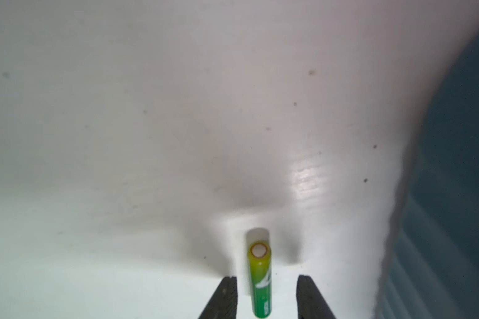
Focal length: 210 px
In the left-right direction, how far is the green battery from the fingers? To line the gripper up with the green battery, it needs to move 0.5 cm to the left.
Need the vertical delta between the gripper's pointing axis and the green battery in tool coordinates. The up/down move of the end effector in its own frame that lines it up with the green battery is 1.8 cm up.
